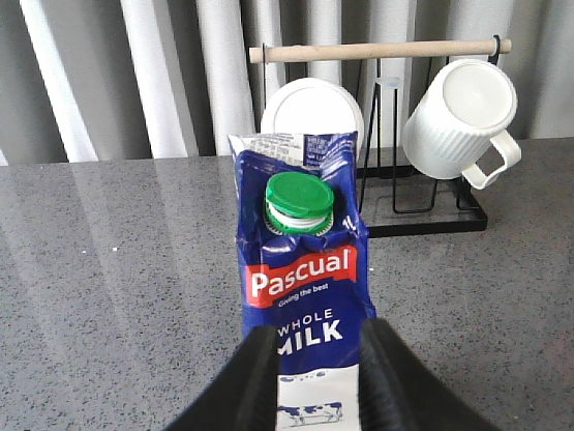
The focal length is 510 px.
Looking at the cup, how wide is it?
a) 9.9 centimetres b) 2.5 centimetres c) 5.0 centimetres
a
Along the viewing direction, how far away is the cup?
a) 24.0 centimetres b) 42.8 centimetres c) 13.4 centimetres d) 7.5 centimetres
b
